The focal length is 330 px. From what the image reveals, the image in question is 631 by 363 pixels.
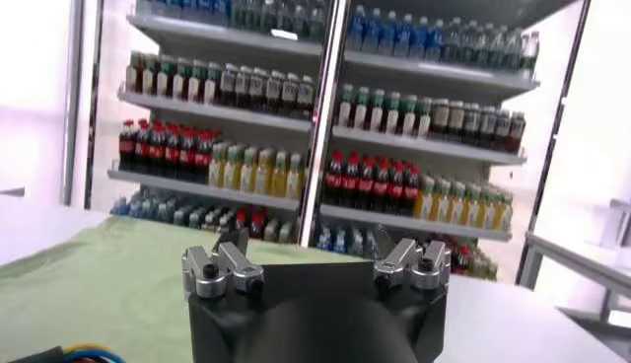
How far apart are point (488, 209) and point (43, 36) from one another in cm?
214.4

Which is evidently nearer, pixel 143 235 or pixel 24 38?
pixel 143 235

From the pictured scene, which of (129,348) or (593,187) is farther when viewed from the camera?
(593,187)

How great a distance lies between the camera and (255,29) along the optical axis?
1007 mm

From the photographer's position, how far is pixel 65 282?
331 mm

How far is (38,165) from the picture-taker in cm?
173.6

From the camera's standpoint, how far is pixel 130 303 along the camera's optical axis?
320 millimetres

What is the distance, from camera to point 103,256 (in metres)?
0.384

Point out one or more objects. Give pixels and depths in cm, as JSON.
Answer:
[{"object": "shirt", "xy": [100, 281], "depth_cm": 34.2}]

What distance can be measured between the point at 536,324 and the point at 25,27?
2.287 metres

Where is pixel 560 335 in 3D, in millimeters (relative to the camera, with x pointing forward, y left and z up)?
(385, -286, -178)

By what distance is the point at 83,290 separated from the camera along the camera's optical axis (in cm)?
32.5

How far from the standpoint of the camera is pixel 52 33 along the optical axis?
63.79 inches

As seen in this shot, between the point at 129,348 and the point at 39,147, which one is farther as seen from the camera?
the point at 39,147

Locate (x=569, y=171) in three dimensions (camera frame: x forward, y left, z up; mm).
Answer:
(2117, -1633, 92)

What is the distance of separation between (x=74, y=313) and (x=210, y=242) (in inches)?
7.17

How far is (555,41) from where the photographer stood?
1822 millimetres

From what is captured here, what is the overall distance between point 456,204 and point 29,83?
6.842 ft
